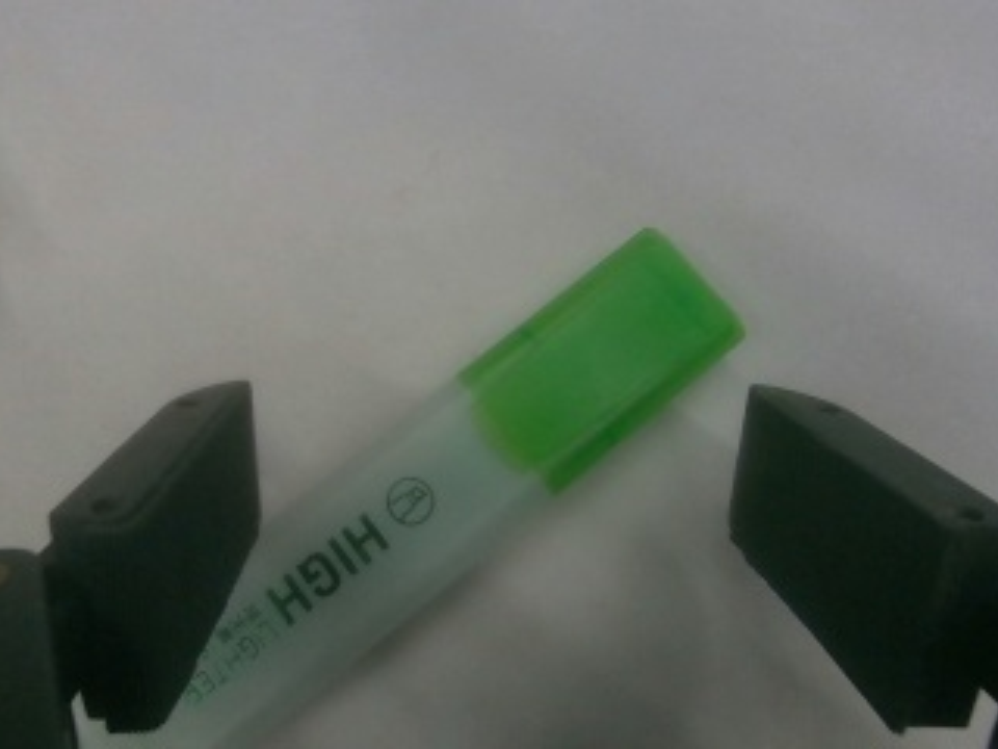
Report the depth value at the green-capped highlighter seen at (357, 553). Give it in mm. About 100 millimetres from the camera.
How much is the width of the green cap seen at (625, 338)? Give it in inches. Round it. I'd say 1 inch.
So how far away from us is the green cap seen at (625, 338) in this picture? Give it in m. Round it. 0.10 metres.
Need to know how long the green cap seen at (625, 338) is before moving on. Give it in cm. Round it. Looks like 4 centimetres.
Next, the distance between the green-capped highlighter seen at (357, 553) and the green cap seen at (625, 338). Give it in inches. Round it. That's roughly 2 inches.
